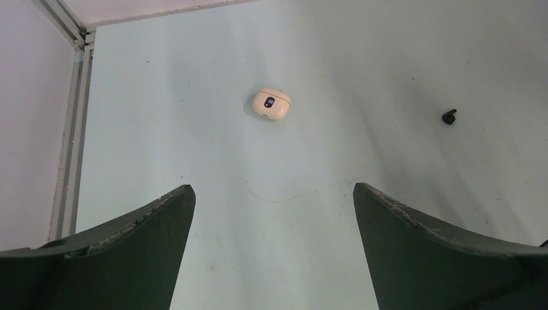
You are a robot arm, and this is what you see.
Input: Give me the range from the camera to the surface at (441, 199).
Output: 36.3 centimeters.
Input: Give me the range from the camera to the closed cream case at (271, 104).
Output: 40.8 centimeters.
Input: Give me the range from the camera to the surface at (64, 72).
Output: 50.1 centimeters.
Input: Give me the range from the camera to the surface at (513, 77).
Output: 44.4 centimeters.
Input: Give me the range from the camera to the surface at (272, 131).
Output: 41.2 centimeters.
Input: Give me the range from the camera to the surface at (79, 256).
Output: 6.5 centimeters.
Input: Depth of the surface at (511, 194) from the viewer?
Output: 36.2 centimeters.
